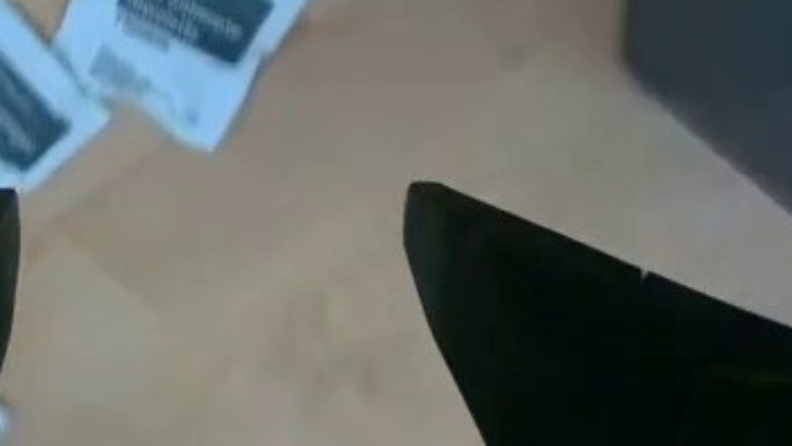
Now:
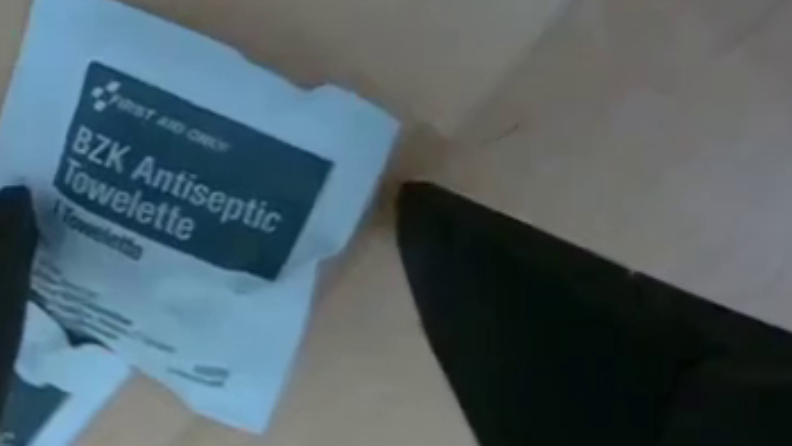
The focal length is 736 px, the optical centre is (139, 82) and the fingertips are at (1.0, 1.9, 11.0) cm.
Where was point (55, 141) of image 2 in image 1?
out of view
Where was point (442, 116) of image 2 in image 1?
out of view
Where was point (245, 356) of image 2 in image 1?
[211, 107]
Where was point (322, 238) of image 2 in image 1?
[263, 45]
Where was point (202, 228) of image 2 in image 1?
[200, 32]
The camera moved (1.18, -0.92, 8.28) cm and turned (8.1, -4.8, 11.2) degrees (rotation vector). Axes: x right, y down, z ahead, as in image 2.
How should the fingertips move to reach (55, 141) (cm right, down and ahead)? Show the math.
Same point in image 1: out of view, so can't triangulate
Estimated depth ≈ 10.5 cm
Right of the camera = (x − centre x) × depth / focal length = (55 − 139) × 10.5 / 736 = -1.2 cm
Down from the camera = (y − centre y) × depth / focal length = (141 − 82) × 10.5 / 736 = 0.8 cm
Offset = (right, down, depth) − fingertips = (-1.2, 0.8, 10.5) − (1.0, 1.9, 11.0) = (-2.2, -1.1, -0.5) cm
Between the fingers? maybe
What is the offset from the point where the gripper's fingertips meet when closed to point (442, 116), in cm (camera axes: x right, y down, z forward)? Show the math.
Same point in image 1: out of view, so can't triangulate
Estimated depth ≈ 10.5 cm
Right of the camera = (x − centre x) × depth / focal length = (442 − 139) × 10.5 / 736 = 4.3 cm
Down from the camera = (y − centre y) × depth / focal length = (116 − 82) × 10.5 / 736 = 0.5 cm
Offset = (right, down, depth) − fingertips = (4.3, 0.5, 10.5) − (1.0, 1.9, 11.0) = (3.3, -1.4, -0.5) cm
Between the fingers? maybe
